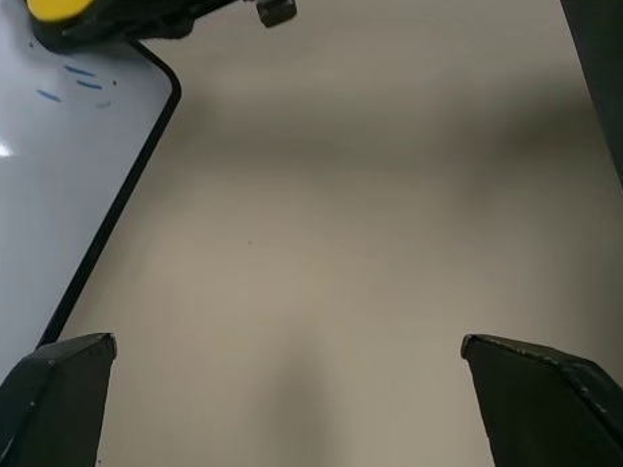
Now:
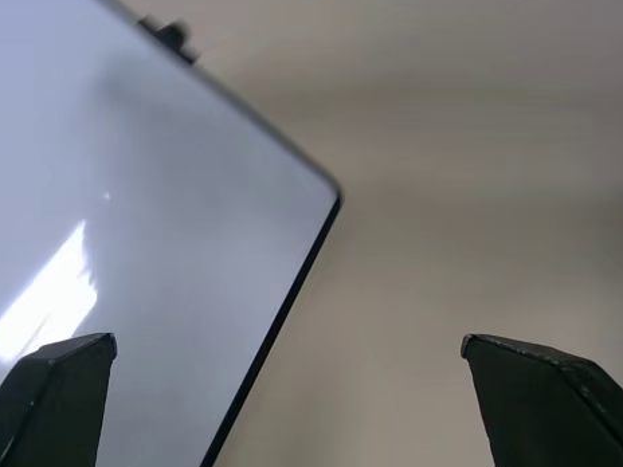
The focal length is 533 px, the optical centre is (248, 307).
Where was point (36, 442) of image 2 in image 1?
on the gripper
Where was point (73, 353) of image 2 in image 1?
on the gripper
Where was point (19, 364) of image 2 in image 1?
on the gripper
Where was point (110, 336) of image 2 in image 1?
on the gripper
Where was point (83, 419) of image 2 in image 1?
on the gripper
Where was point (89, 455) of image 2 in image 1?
on the gripper
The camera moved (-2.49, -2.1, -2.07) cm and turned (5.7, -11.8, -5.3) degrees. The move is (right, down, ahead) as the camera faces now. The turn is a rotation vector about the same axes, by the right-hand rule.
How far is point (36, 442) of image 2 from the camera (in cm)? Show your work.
In image 1: it moves with the camera, so can't triangulate
Estimated depth ≈ 6.6 cm
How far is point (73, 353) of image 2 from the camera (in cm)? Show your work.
In image 1: it moves with the camera, so can't triangulate
Estimated depth ≈ 8.1 cm
